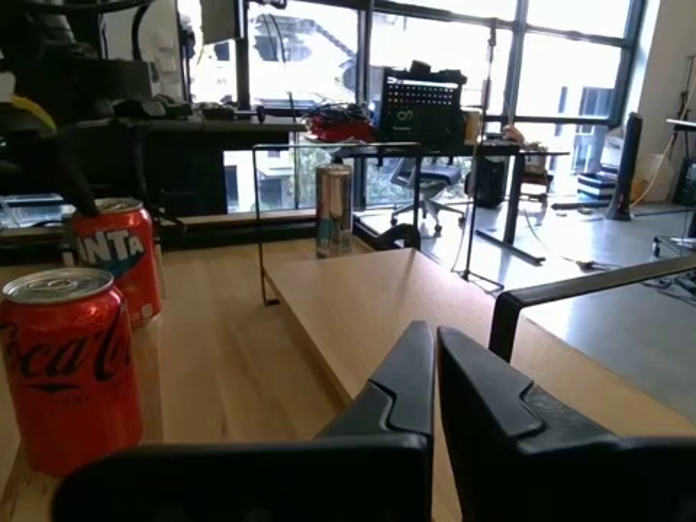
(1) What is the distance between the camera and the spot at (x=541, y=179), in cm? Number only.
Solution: 456.0
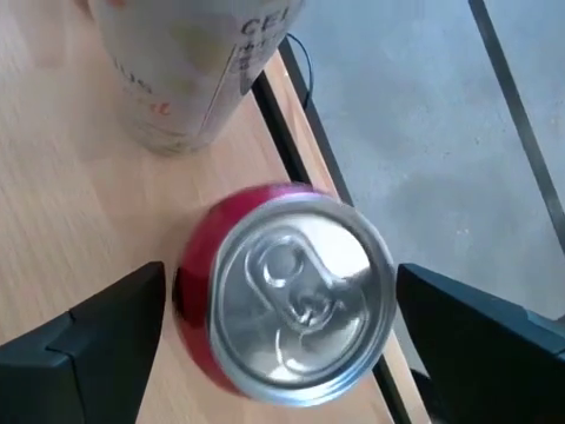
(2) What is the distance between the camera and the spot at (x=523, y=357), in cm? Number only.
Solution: 6.7
